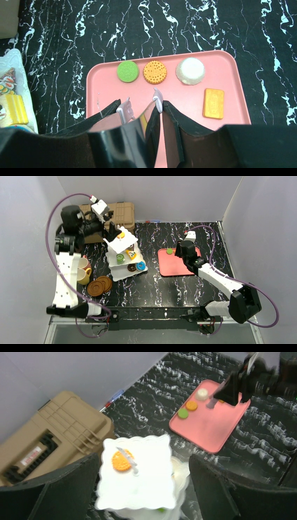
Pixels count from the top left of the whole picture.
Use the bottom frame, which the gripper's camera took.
> In which direction and by how much should the end effector translate sideways to align with the orange biscuit at pixel column 120, row 460? Roughly is fine.
Left by 0.05 metres
> fingertips to the orange biscuit at pixel column 120, row 460, forward component along the gripper's pointing direction only? Roughly is fine.
About 0.08 metres
